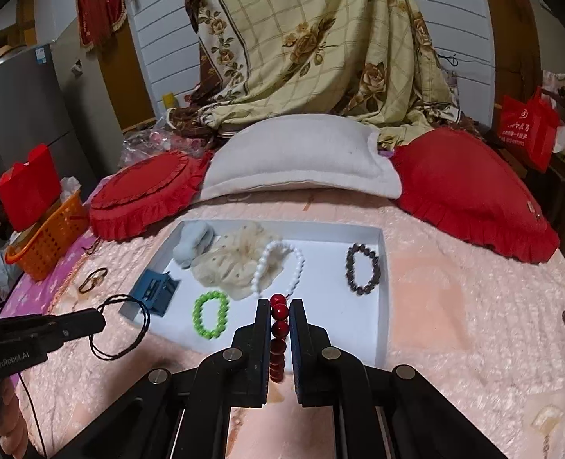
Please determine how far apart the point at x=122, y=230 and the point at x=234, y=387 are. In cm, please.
About 48.6 centimetres.
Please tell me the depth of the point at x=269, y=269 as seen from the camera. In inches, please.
About 12.4 inches.
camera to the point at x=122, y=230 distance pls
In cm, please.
About 42.5 centimetres.
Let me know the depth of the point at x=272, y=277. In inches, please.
About 12.4 inches.
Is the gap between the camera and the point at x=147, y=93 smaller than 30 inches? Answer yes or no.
No.
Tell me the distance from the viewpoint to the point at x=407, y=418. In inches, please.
About 1.6 inches.
